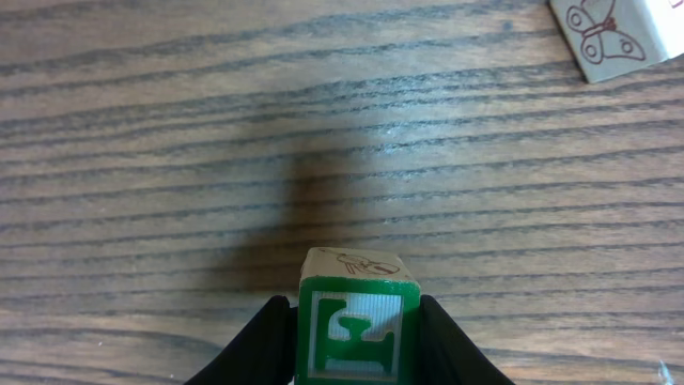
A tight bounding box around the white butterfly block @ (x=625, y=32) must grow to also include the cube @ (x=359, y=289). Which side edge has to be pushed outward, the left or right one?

Left.

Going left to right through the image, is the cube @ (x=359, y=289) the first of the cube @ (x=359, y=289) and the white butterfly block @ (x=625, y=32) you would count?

Yes.

